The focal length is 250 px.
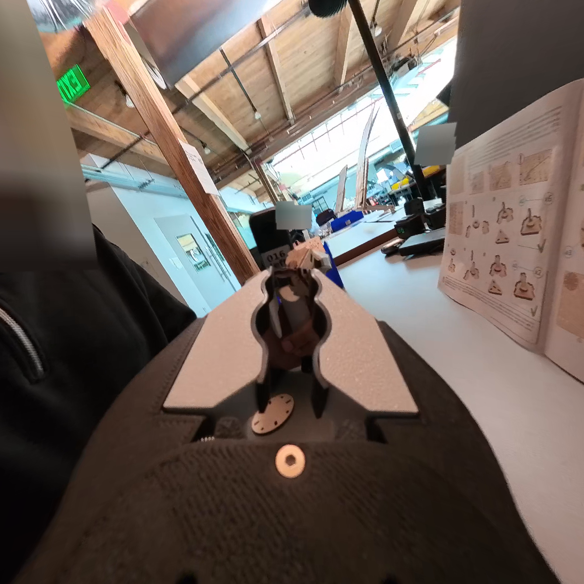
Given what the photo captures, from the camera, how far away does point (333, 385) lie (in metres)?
0.07

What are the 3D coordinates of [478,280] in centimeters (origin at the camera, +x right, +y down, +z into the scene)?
(19.1, -1.2, 25.1)

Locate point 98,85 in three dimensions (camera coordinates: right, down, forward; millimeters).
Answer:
(-2234, -2385, 2827)

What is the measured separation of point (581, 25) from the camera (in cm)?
14.8

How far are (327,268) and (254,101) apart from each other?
5.87 meters

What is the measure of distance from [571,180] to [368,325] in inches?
6.58

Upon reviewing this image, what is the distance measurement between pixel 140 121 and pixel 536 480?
497.6 centimetres

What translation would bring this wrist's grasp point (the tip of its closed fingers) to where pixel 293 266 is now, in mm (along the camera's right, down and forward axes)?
(1, -2, 2)

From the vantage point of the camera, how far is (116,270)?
360 millimetres

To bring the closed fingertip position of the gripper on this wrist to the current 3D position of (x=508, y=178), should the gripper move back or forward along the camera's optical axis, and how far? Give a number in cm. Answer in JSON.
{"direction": "forward", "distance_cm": 4.2}

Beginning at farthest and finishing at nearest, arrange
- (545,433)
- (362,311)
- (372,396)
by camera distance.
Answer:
1. (545,433)
2. (362,311)
3. (372,396)

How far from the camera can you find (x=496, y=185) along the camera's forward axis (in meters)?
0.21

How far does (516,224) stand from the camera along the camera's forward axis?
19.0cm

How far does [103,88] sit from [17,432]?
4203mm

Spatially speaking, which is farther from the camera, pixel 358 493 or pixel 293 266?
pixel 293 266

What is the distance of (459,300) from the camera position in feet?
0.94

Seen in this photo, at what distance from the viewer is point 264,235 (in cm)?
30.8

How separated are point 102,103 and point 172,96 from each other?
896 millimetres

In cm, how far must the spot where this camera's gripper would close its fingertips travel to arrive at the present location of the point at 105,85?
424.5

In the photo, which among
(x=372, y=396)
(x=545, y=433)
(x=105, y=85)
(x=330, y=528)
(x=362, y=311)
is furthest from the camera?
(x=105, y=85)

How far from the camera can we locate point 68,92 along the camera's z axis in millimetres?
2153

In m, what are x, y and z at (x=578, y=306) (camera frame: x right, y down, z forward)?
(0.171, 0.008, 0.146)

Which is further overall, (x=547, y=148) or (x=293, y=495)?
(x=547, y=148)

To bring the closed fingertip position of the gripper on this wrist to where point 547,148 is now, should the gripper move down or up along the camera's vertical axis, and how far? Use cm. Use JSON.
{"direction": "up", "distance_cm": 7.7}

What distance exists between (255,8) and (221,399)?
2849 mm

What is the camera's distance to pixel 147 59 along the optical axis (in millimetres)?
2298
